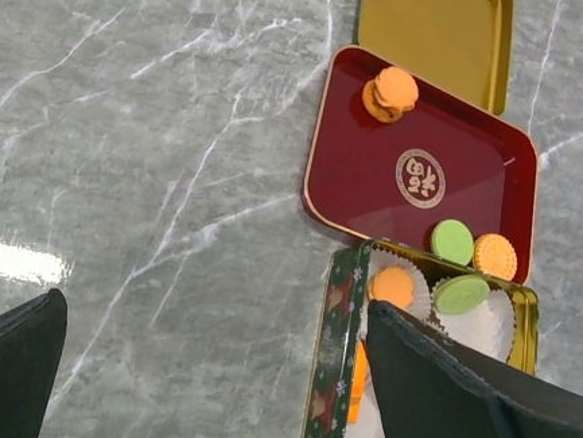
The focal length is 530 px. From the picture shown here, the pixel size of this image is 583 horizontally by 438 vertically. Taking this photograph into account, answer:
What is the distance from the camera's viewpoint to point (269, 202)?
0.42 metres

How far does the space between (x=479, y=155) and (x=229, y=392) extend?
336 millimetres

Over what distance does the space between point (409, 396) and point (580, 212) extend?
1.815ft

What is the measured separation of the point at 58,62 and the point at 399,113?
28.8cm

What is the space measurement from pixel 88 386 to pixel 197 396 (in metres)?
0.07

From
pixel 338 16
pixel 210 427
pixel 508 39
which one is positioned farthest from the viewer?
pixel 508 39

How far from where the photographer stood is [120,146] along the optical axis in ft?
1.23

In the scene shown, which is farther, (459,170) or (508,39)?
(508,39)

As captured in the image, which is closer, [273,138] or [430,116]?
[273,138]

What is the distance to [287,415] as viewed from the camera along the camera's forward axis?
386 mm

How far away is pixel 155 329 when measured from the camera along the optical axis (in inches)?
14.04

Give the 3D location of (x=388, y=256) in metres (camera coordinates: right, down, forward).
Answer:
(0.076, 0.030, 0.428)

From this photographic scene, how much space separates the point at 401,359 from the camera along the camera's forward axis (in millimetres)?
118

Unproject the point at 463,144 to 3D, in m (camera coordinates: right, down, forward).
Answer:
(0.164, -0.070, 0.529)

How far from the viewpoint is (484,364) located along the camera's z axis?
0.323 feet

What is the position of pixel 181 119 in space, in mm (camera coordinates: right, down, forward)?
(-85, -76, 403)

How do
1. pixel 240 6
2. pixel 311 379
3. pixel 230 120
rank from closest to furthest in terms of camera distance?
1. pixel 311 379
2. pixel 230 120
3. pixel 240 6

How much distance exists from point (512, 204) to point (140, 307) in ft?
1.22

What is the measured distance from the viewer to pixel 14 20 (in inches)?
14.21

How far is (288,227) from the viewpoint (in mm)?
424

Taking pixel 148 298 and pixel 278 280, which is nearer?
pixel 148 298

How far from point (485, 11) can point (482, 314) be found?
0.33 m

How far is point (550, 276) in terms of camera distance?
0.55 m
